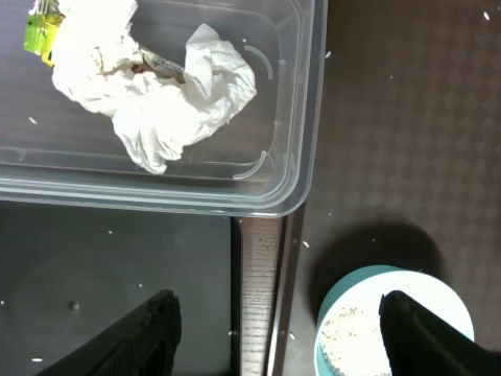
Would a person facing the camera need to reach to their left to get the small light blue bowl @ [373, 281]? Yes
Reading the photo left to right like a line of English text, do you come to the white tissue @ [166, 113] after or before the photo's centre? Before
